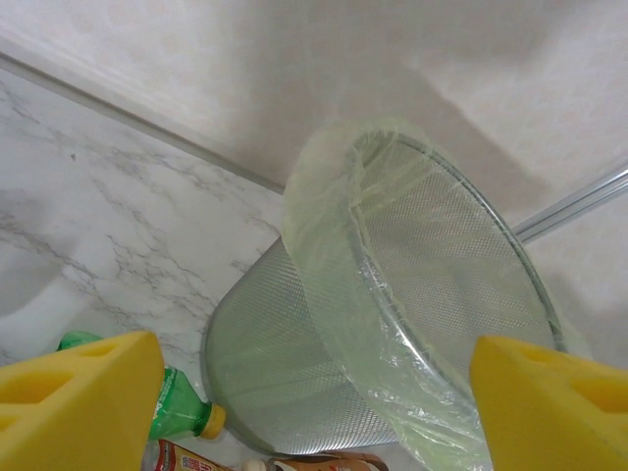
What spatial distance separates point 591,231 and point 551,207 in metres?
0.082

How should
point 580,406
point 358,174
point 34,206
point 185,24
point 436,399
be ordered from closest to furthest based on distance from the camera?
point 580,406 < point 436,399 < point 358,174 < point 34,206 < point 185,24

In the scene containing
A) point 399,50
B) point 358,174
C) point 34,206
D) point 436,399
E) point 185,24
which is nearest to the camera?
point 436,399

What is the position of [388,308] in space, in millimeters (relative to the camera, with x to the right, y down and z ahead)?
(42, 41, 213)

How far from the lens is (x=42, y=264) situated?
0.376 metres

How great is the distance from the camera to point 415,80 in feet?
1.766

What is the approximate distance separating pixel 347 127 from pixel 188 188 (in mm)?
314

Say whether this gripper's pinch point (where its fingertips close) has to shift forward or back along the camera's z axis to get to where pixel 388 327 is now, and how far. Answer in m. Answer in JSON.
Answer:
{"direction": "forward", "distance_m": 0.115}

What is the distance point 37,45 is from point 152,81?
136 millimetres

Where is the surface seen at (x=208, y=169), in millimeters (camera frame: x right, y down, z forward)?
(-159, -98, 586)

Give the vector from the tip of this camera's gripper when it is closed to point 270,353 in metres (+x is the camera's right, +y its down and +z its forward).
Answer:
(-0.036, 0.070, 0.222)

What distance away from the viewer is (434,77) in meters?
0.535

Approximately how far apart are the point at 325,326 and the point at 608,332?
2.152 feet

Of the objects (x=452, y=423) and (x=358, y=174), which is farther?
(x=358, y=174)

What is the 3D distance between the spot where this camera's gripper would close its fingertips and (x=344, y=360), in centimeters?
16.6

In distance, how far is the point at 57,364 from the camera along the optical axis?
0.074 metres

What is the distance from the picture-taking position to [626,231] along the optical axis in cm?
69.1

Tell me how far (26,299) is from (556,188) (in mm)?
854

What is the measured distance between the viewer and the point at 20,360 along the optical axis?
327mm

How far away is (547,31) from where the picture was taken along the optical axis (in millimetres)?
490

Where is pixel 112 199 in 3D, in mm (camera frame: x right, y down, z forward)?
(-241, -41, 460)

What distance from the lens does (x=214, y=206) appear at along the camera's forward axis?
0.553 meters

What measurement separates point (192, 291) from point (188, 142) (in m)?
0.254

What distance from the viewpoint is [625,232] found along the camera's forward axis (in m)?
0.690

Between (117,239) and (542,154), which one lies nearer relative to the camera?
(117,239)

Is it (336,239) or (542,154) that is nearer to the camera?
(336,239)

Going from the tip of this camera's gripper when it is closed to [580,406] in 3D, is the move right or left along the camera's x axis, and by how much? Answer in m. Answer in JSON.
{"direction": "right", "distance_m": 0.042}
